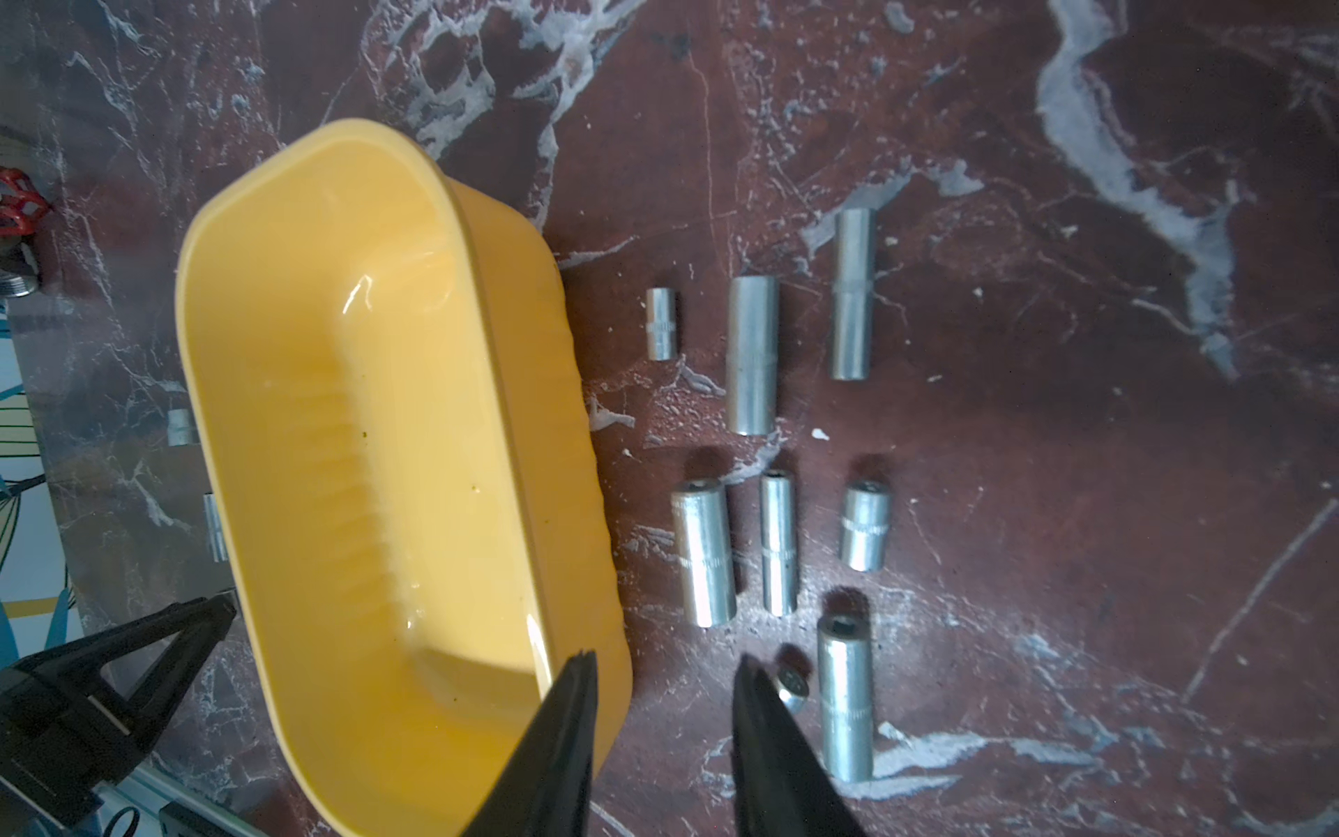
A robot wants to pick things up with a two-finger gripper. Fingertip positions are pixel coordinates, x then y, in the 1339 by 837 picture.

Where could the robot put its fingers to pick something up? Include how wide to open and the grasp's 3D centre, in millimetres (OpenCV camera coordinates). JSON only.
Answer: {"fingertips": [[681, 431], [738, 651]], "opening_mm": 82, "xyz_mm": [20, 46, 179]}

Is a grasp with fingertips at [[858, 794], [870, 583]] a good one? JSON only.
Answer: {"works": true}

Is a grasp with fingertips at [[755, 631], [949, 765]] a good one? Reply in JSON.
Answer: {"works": false, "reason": "blocked"}

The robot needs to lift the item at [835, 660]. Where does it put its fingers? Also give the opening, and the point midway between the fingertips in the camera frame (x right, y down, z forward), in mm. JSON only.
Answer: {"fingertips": [[829, 772], [886, 603]], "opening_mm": 68, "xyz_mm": [70, 92, 165]}

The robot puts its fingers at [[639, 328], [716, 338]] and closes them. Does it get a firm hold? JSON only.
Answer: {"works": false, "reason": "misses"}

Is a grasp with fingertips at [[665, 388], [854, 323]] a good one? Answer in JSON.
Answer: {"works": false, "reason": "blocked"}

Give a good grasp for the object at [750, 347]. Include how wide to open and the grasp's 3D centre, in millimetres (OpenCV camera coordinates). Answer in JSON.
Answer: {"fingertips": [[702, 354], [812, 358]], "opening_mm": 38, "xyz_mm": [33, -18, 163]}

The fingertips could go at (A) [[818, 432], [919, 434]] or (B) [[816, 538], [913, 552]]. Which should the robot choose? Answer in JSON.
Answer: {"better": "B", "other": "misses"}

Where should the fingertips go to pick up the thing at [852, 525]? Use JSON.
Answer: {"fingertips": [[863, 442], [865, 591]]}

